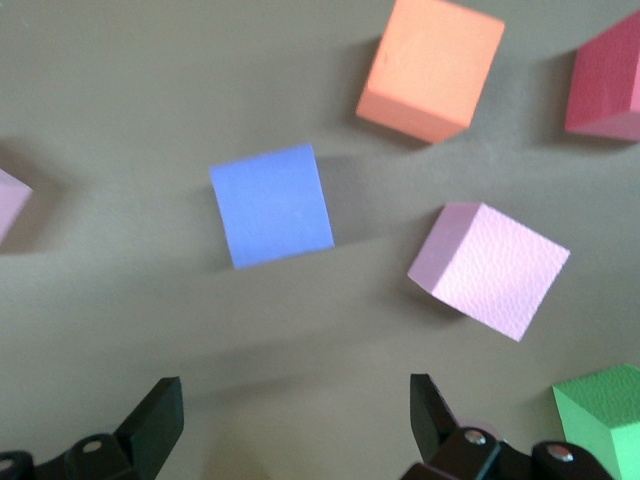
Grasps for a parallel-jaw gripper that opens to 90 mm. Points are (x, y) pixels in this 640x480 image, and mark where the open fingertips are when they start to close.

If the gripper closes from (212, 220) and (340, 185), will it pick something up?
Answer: Yes

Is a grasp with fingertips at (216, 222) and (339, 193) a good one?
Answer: Yes

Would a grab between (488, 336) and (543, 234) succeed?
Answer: Yes

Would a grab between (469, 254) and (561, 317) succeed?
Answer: No

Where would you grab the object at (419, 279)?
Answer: [[449, 319], [512, 214]]

